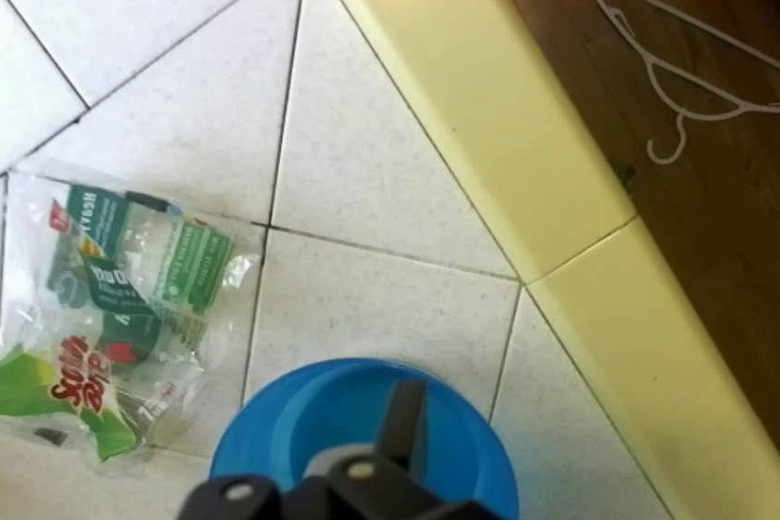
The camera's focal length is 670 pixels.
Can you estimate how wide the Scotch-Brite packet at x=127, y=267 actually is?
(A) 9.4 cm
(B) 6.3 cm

A

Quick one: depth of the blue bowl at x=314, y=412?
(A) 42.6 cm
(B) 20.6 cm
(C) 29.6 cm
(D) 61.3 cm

C

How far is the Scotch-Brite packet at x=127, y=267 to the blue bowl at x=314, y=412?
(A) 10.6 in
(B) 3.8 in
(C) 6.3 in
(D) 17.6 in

B

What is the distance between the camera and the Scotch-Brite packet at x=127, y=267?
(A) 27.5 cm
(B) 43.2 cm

A

